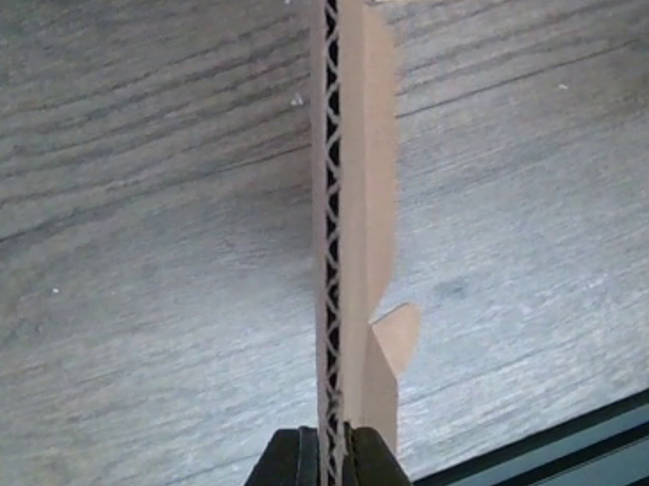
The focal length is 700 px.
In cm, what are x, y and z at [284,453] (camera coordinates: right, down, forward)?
(-0.5, 2.5, 8.3)

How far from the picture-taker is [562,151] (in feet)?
1.15

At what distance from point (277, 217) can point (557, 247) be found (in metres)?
0.14

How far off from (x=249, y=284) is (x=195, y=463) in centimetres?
9.2

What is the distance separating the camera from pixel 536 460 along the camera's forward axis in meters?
0.37

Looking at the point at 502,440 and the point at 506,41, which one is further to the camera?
the point at 502,440

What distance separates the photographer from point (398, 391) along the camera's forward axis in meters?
0.35

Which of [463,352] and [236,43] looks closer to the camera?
[236,43]

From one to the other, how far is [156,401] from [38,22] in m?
0.18

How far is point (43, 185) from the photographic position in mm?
318

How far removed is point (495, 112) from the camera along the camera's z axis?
34.2 centimetres

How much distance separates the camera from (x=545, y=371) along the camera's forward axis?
362 mm

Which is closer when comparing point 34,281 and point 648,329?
point 34,281

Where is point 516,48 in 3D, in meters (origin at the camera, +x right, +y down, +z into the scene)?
(0.095, -0.096, 0.339)

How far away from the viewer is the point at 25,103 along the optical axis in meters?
0.31

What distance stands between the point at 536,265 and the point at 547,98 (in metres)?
0.08

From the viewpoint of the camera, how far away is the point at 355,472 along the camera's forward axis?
7.7 centimetres
